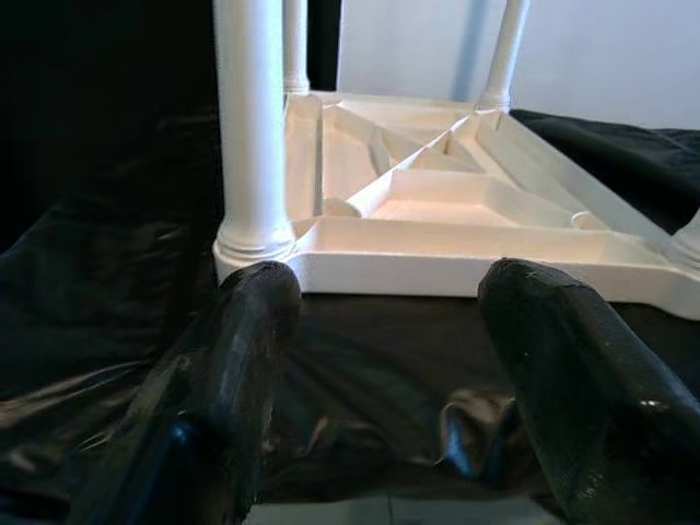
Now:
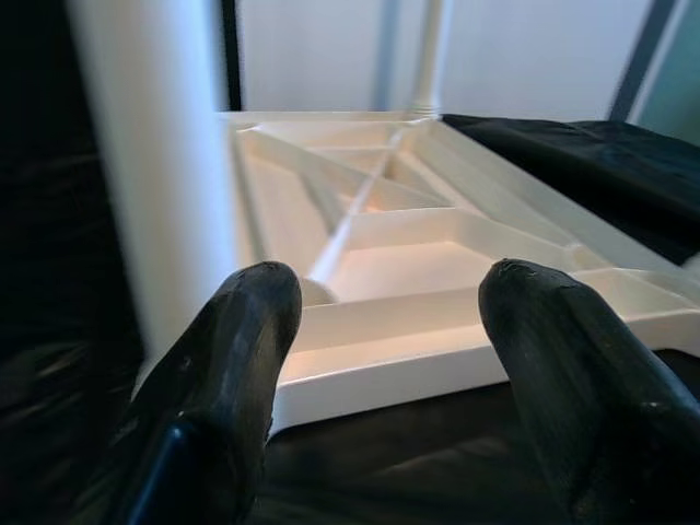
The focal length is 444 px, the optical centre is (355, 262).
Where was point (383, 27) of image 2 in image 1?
[470, 27]
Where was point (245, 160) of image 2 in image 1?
[324, 128]
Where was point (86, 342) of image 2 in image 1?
[188, 226]
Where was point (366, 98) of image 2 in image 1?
[448, 92]
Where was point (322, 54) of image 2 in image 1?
[410, 48]
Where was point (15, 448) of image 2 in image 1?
[140, 270]
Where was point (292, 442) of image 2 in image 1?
[308, 296]
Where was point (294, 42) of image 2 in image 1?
[387, 36]
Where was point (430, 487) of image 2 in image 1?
[395, 335]
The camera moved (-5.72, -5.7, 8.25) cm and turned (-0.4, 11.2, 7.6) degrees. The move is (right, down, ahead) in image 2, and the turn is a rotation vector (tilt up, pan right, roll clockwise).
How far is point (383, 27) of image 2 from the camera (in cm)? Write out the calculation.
In image 1: (470, 27)
Lens distortion: small
Without the rotation = (470, 27) rotated by (0.4, -11.2, -7.6) degrees = (350, 21)
Parallax in x = 350 - 383 = -33 px
Pixels from centre = 350 - 355 = -5 px
Depth = (focal length * move right - pixels from centre * move ahead) / parallax = (444 * (-5.72) - (-5) * 8.25) / (-33) = (-2539.68 - (-41.25)) / (-33) = -2498.43 / (-33) = 75.7 cm
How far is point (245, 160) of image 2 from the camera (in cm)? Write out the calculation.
In image 1: (324, 128)
Lens distortion: small
Without the rotation = (324, 128) rotated by (0.4, -11.2, -7.6) degrees = (216, 131)
Parallax in x = 216 - 245 = -29 px
Pixels from centre = 216 - 355 = -139 px
Depth = (focal length * move right - pixels from centre * move ahead) / parallax = (444 * (-5.72) - (-139) * 8.25) / (-29) = (-2539.68 - (-1146.75)) / (-29) = -1392.93 / (-29) = 48.0 cm
